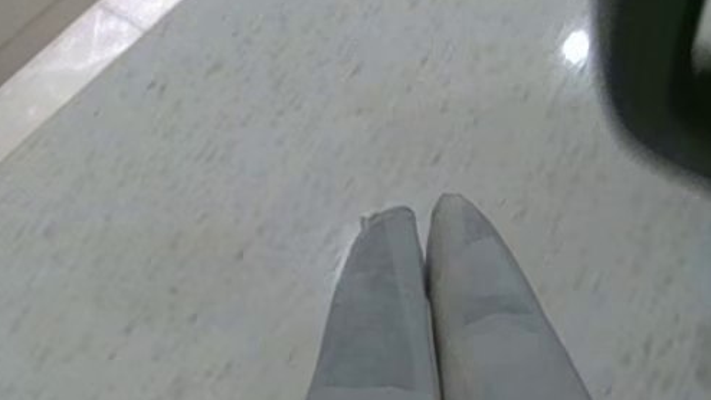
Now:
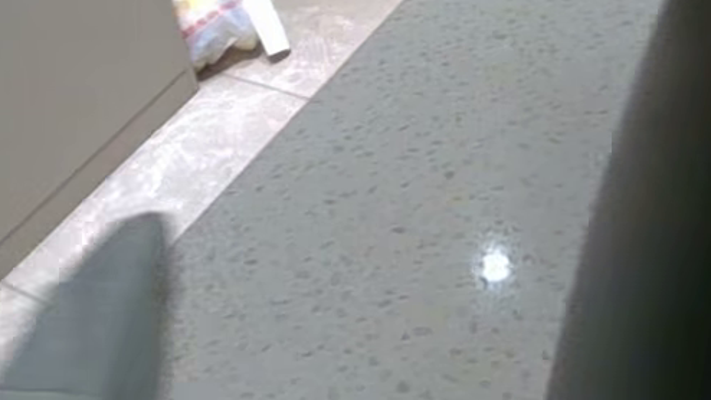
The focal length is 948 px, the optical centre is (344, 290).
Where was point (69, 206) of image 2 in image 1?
out of view
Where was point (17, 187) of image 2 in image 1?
out of view
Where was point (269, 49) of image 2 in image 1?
out of view
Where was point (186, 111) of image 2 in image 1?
out of view
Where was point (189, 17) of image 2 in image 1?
out of view
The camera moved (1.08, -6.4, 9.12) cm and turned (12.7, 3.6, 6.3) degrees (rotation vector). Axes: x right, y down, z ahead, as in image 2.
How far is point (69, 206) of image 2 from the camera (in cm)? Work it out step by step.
Same point in image 1: out of view, so can't triangulate
Depth by eye ≈ 167.4 cm
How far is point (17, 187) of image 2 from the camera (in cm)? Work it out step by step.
Same point in image 1: out of view, so can't triangulate
Depth by eye ≈ 155.2 cm
